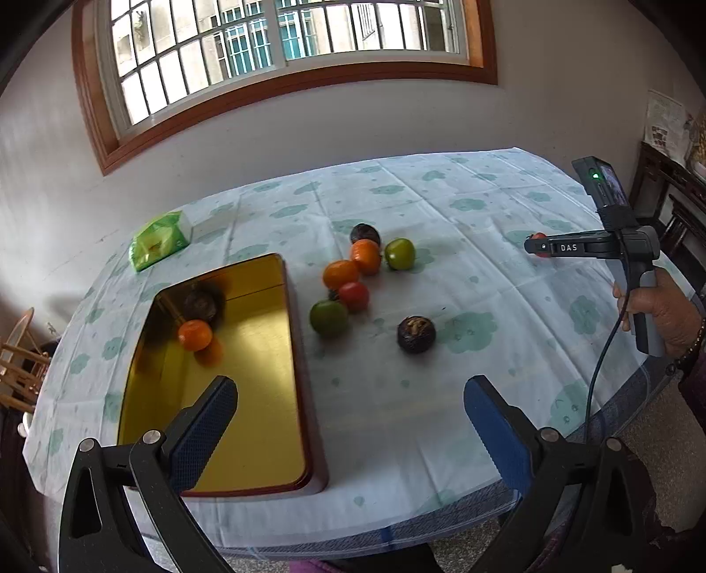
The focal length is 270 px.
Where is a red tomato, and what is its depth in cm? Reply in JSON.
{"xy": [354, 295], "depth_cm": 26.5}
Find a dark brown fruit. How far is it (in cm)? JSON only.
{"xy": [415, 333], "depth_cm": 22.5}
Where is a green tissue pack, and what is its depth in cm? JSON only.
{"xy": [165, 235], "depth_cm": 41.6}
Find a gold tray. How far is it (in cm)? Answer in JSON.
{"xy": [268, 452], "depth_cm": 18.5}
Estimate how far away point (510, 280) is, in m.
0.277
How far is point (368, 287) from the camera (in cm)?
30.2
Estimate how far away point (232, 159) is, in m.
0.762
